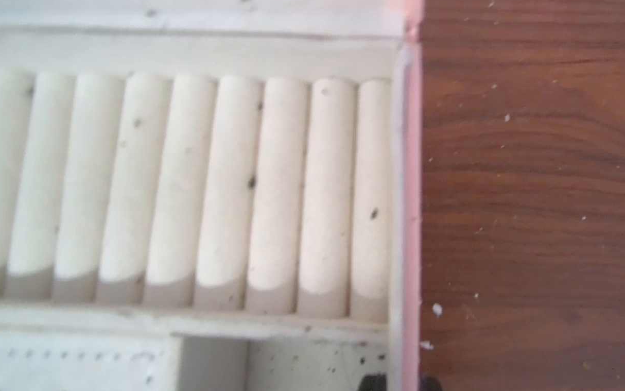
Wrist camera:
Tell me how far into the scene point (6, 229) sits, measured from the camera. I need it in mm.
112 mm

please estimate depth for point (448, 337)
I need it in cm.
14.9 cm

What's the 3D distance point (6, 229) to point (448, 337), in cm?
15.5 cm

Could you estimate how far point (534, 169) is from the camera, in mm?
150 mm

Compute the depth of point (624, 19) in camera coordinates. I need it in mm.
147 mm

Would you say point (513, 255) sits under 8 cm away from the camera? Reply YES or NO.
NO

